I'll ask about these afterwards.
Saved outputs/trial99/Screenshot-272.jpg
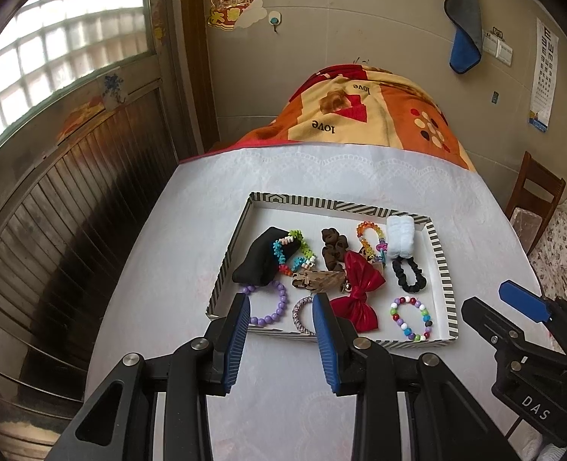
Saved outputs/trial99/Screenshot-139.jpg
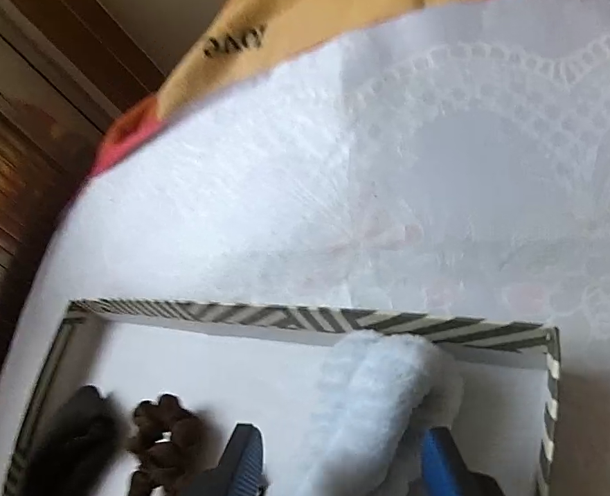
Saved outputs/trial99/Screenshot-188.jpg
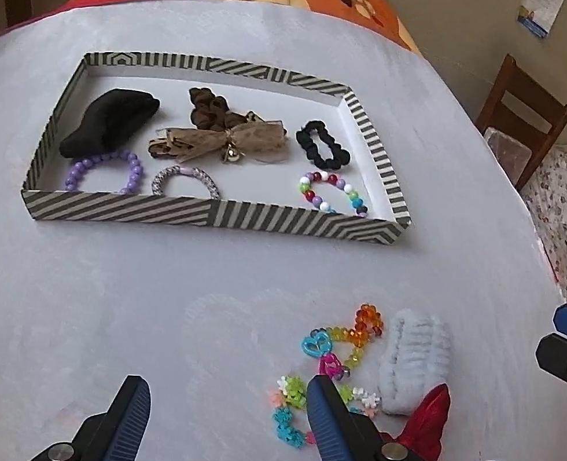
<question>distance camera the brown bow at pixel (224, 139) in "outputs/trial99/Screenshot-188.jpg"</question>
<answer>approx. 12.6 in</answer>
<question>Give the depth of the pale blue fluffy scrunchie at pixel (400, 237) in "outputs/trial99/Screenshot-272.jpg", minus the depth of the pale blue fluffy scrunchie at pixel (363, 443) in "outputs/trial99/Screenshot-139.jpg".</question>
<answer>8.3 in</answer>
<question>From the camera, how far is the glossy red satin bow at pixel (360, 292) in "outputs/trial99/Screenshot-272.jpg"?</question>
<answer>approx. 10.8 in</answer>
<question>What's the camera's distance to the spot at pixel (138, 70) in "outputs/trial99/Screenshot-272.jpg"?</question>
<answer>approx. 14.2 in</answer>
